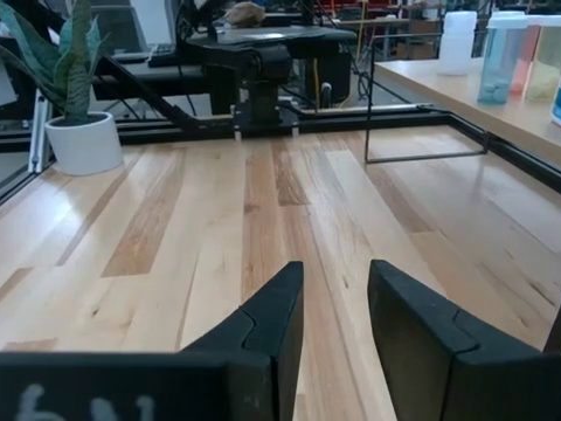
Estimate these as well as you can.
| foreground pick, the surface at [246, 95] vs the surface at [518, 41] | The surface at [518, 41] |
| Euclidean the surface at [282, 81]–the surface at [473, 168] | 35.9 centimetres |
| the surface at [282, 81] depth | 68.6 centimetres |
